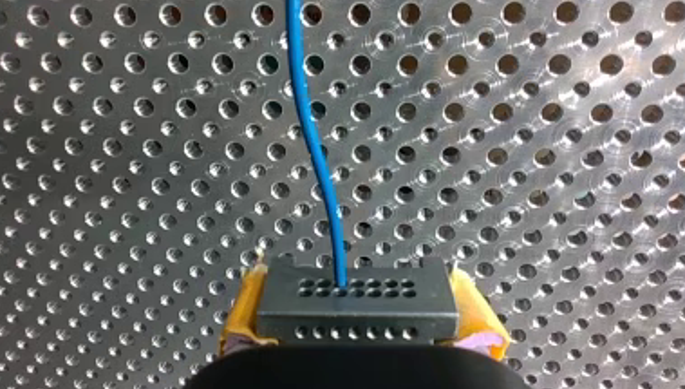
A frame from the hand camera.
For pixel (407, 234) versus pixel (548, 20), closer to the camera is pixel (548, 20).
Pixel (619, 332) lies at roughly 27.5 centimeters from the camera.
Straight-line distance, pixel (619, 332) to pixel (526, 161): 10.9 centimeters.
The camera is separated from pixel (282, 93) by 24.2 centimeters.
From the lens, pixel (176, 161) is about 26.4 centimeters away.
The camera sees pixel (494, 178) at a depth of 24.6 centimeters.
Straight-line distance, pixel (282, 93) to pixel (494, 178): 10.2 centimeters.
